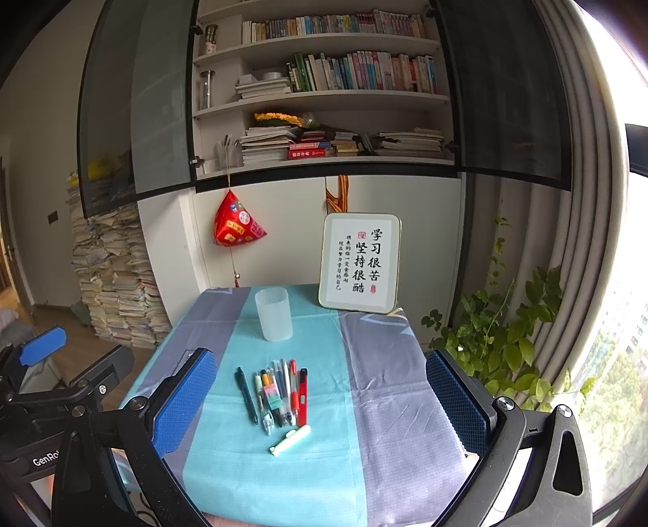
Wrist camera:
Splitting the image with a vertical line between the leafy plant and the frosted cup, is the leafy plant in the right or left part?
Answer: right
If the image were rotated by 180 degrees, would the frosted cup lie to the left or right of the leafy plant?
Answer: right
